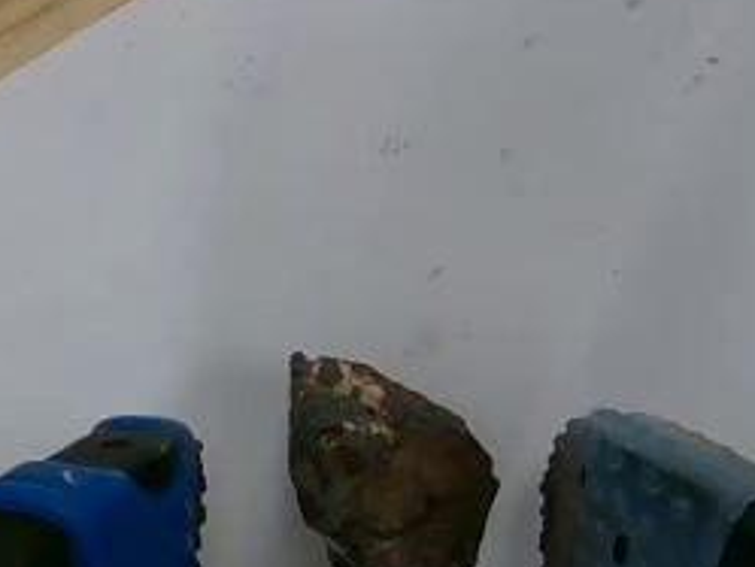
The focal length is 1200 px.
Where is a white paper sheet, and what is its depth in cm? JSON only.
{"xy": [617, 98], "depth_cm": 11.7}
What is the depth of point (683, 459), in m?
0.114
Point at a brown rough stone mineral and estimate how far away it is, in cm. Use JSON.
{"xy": [395, 483], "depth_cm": 10.8}
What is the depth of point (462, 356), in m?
0.124
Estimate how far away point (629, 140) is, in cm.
11.8
